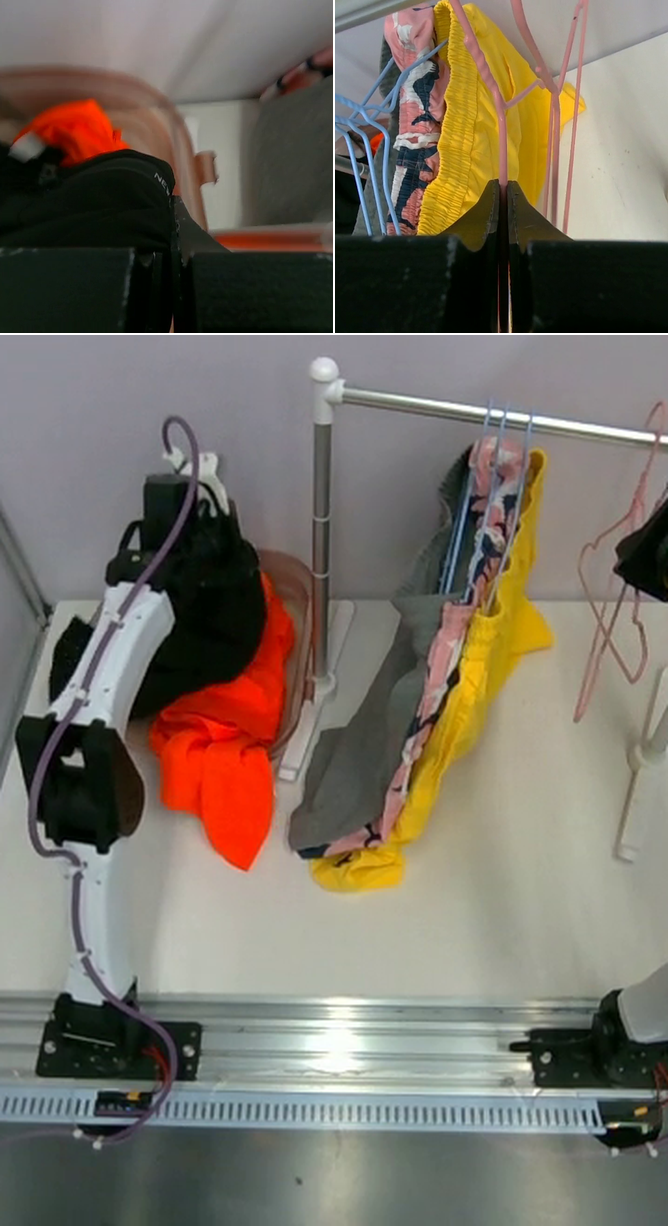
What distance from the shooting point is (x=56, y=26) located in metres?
0.218

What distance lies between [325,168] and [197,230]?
0.283 m

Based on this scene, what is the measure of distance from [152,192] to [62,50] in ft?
0.606

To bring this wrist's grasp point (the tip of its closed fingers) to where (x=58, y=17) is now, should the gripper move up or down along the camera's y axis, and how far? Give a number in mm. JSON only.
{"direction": "up", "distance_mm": 134}

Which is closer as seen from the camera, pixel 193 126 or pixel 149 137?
pixel 149 137

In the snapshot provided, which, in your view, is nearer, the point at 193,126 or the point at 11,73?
the point at 11,73

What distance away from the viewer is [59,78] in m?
0.274

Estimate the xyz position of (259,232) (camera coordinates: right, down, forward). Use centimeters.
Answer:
(7.5, 5.4, 21.6)

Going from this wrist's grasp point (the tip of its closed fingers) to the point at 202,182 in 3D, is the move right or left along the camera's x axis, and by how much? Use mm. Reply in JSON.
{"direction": "right", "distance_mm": 41}

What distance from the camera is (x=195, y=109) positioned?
426 mm

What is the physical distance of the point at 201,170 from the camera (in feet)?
0.955

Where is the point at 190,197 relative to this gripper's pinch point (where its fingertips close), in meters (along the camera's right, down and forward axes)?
(0.028, 0.016, 0.140)

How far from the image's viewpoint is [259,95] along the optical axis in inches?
17.92

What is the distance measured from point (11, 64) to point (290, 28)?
0.289m

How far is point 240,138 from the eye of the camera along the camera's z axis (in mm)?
430

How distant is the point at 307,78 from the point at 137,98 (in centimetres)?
24.4

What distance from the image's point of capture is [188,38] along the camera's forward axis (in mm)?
268

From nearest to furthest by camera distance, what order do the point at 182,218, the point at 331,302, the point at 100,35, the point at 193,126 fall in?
the point at 331,302 → the point at 182,218 → the point at 100,35 → the point at 193,126

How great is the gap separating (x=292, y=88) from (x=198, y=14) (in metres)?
0.216

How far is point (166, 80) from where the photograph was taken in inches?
13.47

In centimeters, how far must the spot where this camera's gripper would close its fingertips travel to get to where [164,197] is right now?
1.5

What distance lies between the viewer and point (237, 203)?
0.405 meters

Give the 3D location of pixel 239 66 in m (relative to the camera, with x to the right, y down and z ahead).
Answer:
(0.094, -0.130, 0.344)

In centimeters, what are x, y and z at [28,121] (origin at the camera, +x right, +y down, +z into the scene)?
(-15.1, -4.9, 29.1)

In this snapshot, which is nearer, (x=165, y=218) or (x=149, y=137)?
(x=165, y=218)

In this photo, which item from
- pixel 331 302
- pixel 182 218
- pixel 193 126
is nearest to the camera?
pixel 331 302
